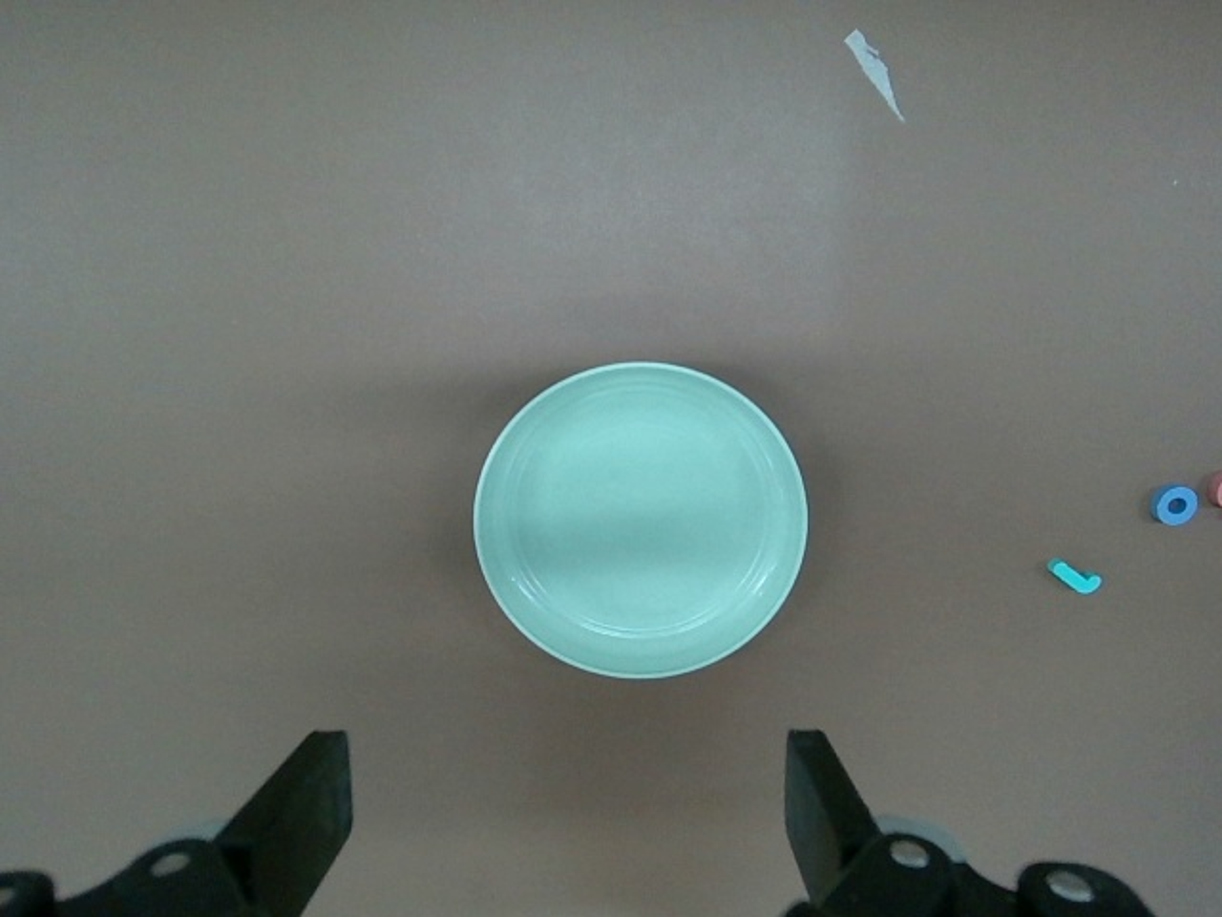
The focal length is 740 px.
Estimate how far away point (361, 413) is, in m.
0.450
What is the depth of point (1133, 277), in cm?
42.5
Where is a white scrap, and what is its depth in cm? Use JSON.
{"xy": [867, 56], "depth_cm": 39.8}
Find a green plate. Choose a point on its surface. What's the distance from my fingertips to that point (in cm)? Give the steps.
Where the fingertips would meet: at (570, 746), depth ≈ 16.4 cm
Green plate: at (642, 497), depth ≈ 45.7 cm
Ahead = object depth − fingertip depth = 45.7 − 16.4 = 29.3 cm
Right of the fingertips ≈ 2.6 cm
Down from the fingertips ≈ -4.3 cm
Distance = √(ahead² + right² + down²) = √(29.3² + 2.6² + (-4.3)²) = 29.7 cm
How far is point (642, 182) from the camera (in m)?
0.416
